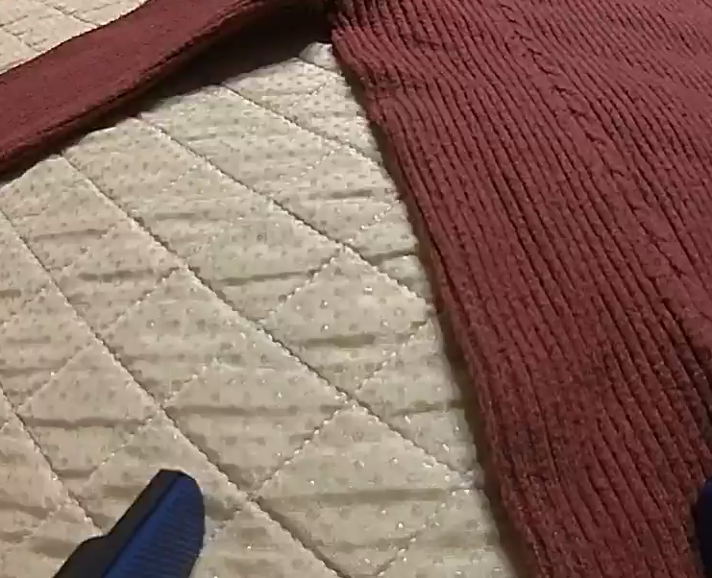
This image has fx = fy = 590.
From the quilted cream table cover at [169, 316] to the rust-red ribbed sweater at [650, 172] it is 0.138 m.
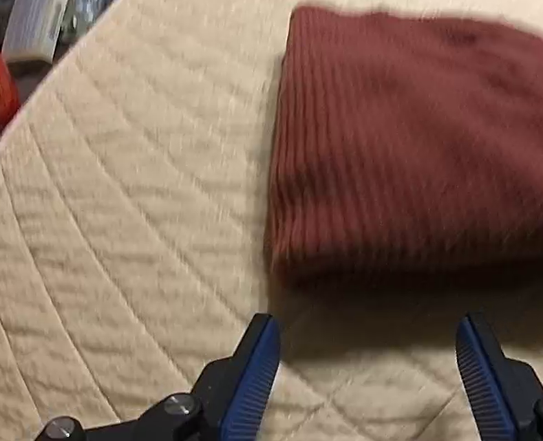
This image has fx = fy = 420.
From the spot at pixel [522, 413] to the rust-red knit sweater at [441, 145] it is 0.100 m.
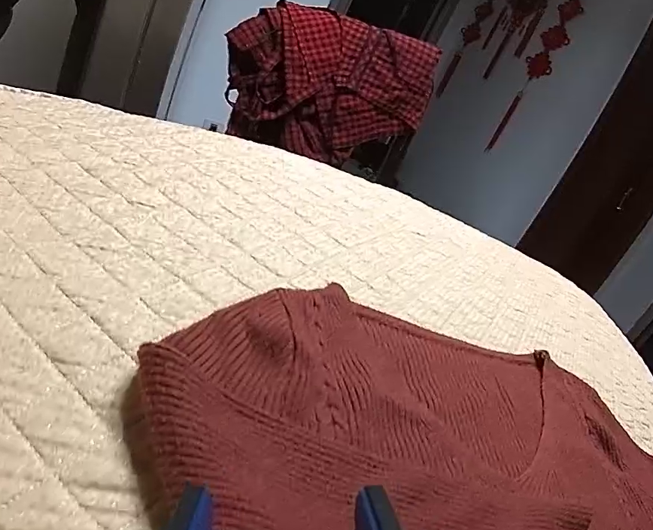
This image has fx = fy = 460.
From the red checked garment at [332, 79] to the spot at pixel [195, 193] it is 0.751 m.
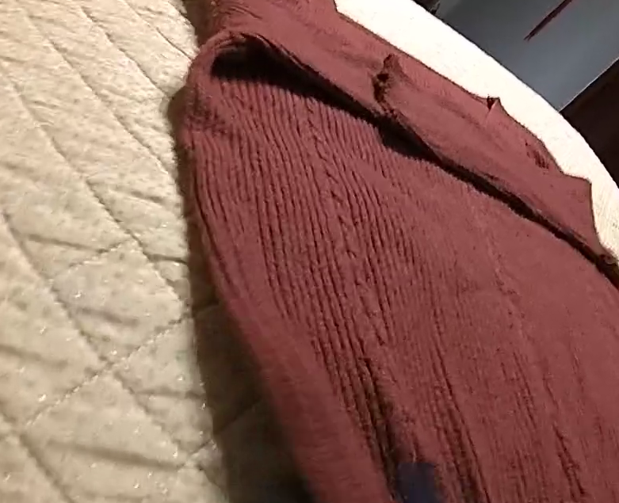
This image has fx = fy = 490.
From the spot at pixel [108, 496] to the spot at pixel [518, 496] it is 0.136 m.
